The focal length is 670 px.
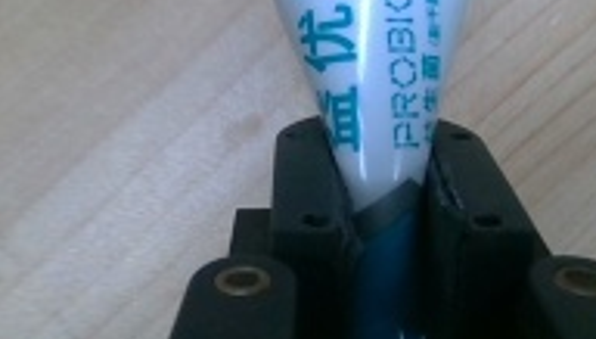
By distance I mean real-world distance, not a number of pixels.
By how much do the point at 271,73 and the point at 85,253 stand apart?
0.057 metres

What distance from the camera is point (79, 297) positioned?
149 mm

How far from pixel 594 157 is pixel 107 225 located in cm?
10.8

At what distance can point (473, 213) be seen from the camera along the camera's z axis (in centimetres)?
8.0

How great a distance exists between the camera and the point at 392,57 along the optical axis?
0.088m

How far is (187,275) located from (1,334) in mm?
43

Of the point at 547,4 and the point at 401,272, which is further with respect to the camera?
the point at 547,4

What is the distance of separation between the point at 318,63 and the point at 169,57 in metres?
0.068

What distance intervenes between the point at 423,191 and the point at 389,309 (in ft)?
0.055

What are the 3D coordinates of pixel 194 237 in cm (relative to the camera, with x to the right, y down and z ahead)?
(-2.3, 1.5, 14.8)

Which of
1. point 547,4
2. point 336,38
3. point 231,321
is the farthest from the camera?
point 547,4

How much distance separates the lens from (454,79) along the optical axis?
147 mm

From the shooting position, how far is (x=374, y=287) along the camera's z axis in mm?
91

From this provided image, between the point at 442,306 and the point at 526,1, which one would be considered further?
the point at 526,1

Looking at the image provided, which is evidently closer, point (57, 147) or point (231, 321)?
point (231, 321)

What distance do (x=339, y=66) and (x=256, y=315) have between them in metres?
0.036

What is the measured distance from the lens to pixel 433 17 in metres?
0.087

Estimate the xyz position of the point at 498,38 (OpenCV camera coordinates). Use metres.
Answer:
(0.044, -0.029, 0.146)

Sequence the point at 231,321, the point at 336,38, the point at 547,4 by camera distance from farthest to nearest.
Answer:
the point at 547,4 > the point at 336,38 > the point at 231,321

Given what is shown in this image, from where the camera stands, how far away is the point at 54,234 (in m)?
0.149

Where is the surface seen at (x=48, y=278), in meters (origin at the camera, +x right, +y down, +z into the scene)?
(-0.055, 0.024, 0.149)

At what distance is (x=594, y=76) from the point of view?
0.146 m

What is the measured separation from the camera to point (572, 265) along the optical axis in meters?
0.075
